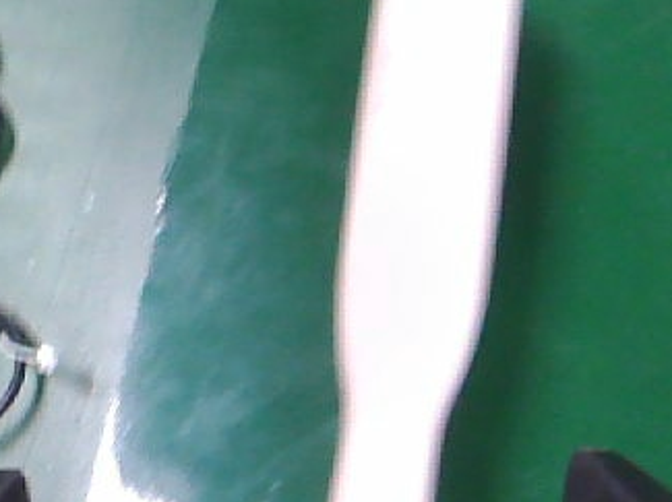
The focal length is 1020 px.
What is the depth value of the spot at (185, 486)? Give it in millimetres. 312 mm
Is the spot at (567, 244) nearer to the camera than the spot at (393, 116), or the other way round? The spot at (393, 116)
the depth at the spot at (3, 65)? Give it in millimetres. 358 mm
What depth would a depth sensor at the camera report for the spot at (25, 137)? Give it in millimetres. 350 mm
